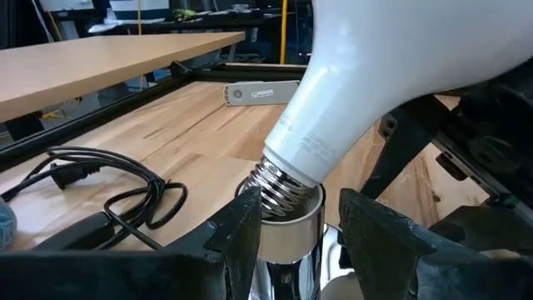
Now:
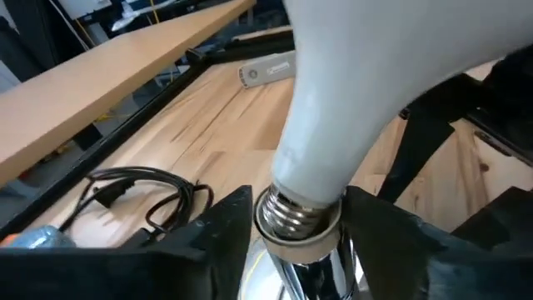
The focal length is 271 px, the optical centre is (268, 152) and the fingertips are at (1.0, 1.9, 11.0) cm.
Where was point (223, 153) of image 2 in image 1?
[200, 156]
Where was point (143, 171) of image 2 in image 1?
[114, 157]
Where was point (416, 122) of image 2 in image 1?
[404, 127]
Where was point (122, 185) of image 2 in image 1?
[84, 168]
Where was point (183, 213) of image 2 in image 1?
[149, 207]
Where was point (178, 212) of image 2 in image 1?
[143, 206]
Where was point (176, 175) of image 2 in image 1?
[148, 169]
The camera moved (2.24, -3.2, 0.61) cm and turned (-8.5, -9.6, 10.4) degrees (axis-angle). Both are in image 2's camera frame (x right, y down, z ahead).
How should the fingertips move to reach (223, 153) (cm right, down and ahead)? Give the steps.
Same point in image 1: (200, 156)
Lens distortion: small
Corrected for the turn = (200, 156) rotated by (8.5, 9.6, -10.4) degrees = (244, 124)
Parallax in y = 124 - 153 = -29 px
Pixels from centre = 124 - 152 = -28 px
Depth = (focal length * move down - pixels from centre * move ahead) / parallax = (271 * (-3.2) - (-28) * 0.61) / (-29) = (-867.2 - (-17.08)) / (-29) = -850.12 / (-29) = 29.3 cm
Right of the camera = (x - centre x) * depth / focal length = (223 - 268) * 29.3 / 271 = -4.9 cm
Down from the camera = (y - centre y) * depth / focal length = (153 - 152) * 29.3 / 271 = 0.1 cm
Offset = (right, down, depth) - fingertips = (-4.9, 0.1, 29.3) - (1.0, 1.9, 11.0) = (-5.9, -1.8, 18.3) cm
Would the fingertips close on that exact spot? no
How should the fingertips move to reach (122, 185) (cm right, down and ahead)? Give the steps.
Same point in image 1: (84, 168)
Lens distortion: small
Corrected for the turn = (84, 168) rotated by (8.5, 9.6, -10.4) degrees = (146, 154)
Parallax in y = 154 - 185 = -31 px
Pixels from centre = 154 - 152 = 2 px
Depth = (focal length * move down - pixels from centre * move ahead) / parallax = (271 * (-3.2) - 2 * 0.61) / (-31) = (-867.2 - 1.22) / (-31) = -868.42 / (-31) = 28.0 cm
Right of the camera ≈ -15.3 cm
Down from the camera ≈ 3.5 cm
Offset = (right, down, depth) - fingertips = (-15.3, 3.5, 28.0) - (1.0, 1.9, 11.0) = (-16.3, 1.6, 17.0) cm
Would the fingertips close on that exact spot? no
